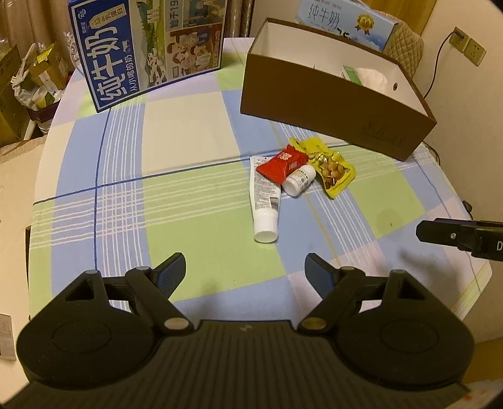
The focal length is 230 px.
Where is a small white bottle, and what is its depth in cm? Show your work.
Location: (301, 178)
Edge pixels: (293, 172), (306, 187)
Span in the image = sqrt((306 - 293)^2 + (187 - 172)^2) = 20 px
Real span ≈ 2.8 cm
Depth = focal length * real span / span in the image = 230 * 2.8 / 20 = 32.2 cm
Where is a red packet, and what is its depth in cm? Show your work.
Location: (289, 159)
Edge pixels: (276, 155), (290, 173)
Span in the image = sqrt((290 - 276)^2 + (173 - 155)^2) = 23 px
Real span ≈ 3.1 cm
Depth = focal length * real span / span in the image = 230 * 3.1 / 23 = 31.0 cm
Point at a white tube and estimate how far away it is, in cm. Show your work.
Location: (264, 192)
Edge pixels: (250, 199), (279, 199)
Span in the image = 279 - 250 = 29 px
Real span ≈ 3.7 cm
Depth = focal length * real span / span in the image = 230 * 3.7 / 29 = 29.3 cm
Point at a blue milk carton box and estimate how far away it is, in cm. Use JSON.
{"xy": [135, 47], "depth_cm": 30.2}
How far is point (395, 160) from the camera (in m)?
0.39
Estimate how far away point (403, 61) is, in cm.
67.6
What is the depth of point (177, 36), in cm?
33.2
